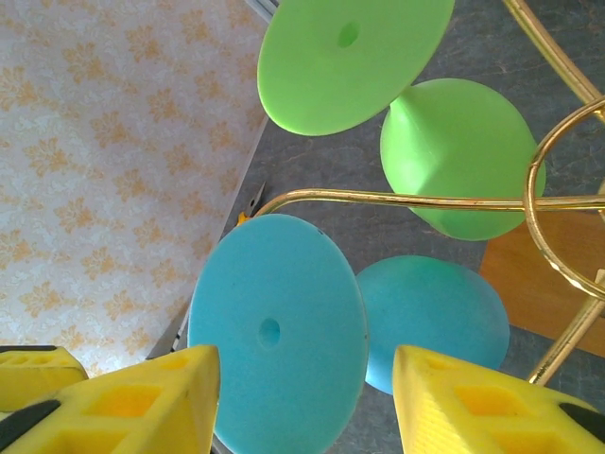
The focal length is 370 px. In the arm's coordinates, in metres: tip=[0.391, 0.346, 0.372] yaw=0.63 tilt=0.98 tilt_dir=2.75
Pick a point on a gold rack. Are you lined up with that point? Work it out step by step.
Gold rack: pixel (532, 203)
Where the gripper would land if lowered straight down: (327, 362)
Gap right in the image ≈ 0.052 m
Gap up in the image ≈ 0.040 m
Image right, in the arm's axes = (cos(yaw), sin(yaw)) = (cos(0.63), sin(0.63)) = (0.808, 0.589)
Image up, in the arm's axes = (-sin(yaw), cos(yaw)) = (-0.589, 0.808)
Move = gap right * image right + gap up * image up = 0.052 * (0.808, 0.589) + 0.040 * (-0.589, 0.808) = (0.018, 0.063) m
Target = tip + move = (0.391, 0.346) + (0.018, 0.063) = (0.409, 0.409) m
Distance to move = sqrt(0.018^2 + 0.063^2) = 0.066 m
Lined up (within 0.02 m)? 0.066 >= 0.02, so no
